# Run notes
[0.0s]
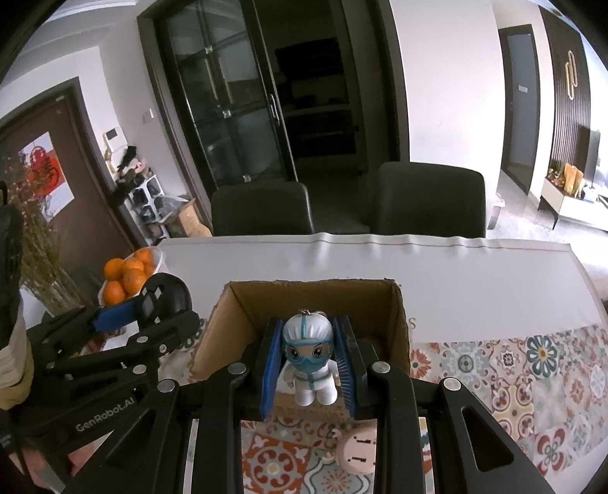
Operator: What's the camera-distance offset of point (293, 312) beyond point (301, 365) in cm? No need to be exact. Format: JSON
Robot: {"result_cm": 24}
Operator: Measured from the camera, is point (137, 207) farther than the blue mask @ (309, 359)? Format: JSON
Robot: {"result": true}
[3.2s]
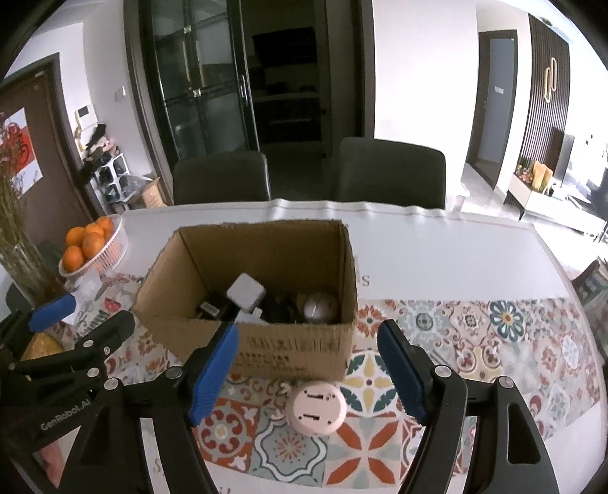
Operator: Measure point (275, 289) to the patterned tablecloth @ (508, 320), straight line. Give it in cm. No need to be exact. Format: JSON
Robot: {"result_cm": 43}
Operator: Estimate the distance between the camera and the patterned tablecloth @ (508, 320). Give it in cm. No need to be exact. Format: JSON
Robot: {"result_cm": 30}
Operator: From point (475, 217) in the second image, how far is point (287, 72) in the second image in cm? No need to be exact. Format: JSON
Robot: {"result_cm": 291}
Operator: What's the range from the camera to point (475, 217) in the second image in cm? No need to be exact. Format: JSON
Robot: {"result_cm": 53}
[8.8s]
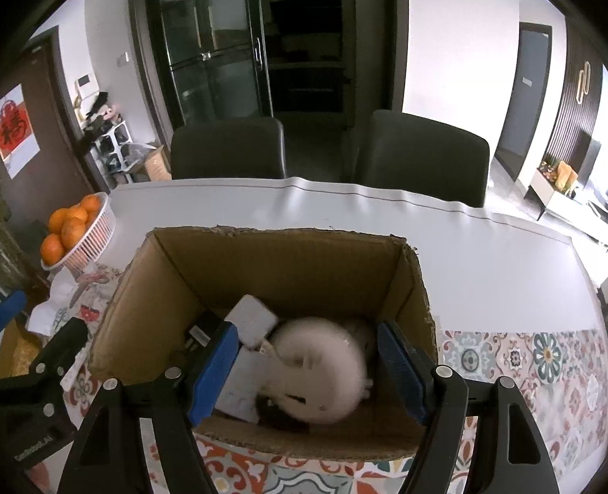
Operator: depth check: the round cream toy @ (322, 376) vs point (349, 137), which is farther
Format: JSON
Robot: {"result": "point (349, 137)"}
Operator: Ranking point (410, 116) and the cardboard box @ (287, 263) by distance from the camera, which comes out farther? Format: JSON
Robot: {"result": "point (410, 116)"}
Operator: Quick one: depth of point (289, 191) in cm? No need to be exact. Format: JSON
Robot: {"result_cm": 47}
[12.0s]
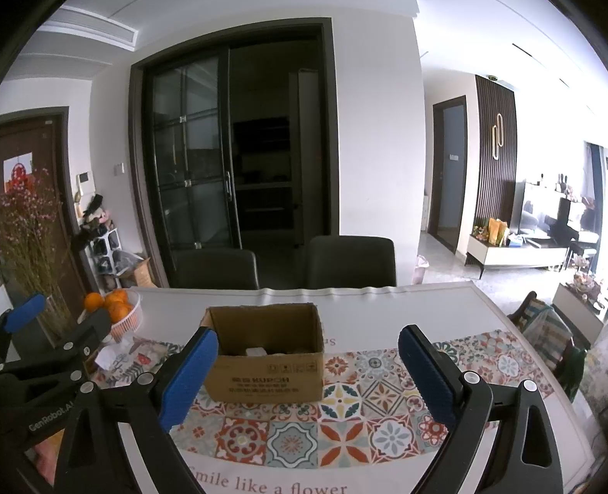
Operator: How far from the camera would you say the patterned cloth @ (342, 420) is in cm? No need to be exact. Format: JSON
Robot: {"result_cm": 36}
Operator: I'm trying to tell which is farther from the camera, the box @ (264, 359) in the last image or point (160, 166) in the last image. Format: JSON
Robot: {"result": "point (160, 166) in the last image"}
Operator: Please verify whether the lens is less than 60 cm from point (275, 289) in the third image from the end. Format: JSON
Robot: {"result": true}
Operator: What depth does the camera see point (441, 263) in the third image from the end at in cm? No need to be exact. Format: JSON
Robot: {"result_cm": 42}
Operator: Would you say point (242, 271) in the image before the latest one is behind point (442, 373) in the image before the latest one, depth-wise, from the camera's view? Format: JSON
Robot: {"result": true}
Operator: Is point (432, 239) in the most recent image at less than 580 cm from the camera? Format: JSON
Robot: {"result": true}
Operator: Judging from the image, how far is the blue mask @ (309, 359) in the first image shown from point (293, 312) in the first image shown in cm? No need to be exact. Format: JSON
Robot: {"result_cm": 25}
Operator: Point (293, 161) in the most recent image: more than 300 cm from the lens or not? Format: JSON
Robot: {"result": false}
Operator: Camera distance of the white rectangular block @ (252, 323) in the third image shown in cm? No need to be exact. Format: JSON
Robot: {"result_cm": 22}
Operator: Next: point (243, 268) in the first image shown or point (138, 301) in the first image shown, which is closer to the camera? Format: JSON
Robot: {"result": "point (138, 301) in the first image shown"}
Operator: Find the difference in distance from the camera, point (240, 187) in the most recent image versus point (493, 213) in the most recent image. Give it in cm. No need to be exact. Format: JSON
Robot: {"result_cm": 111}
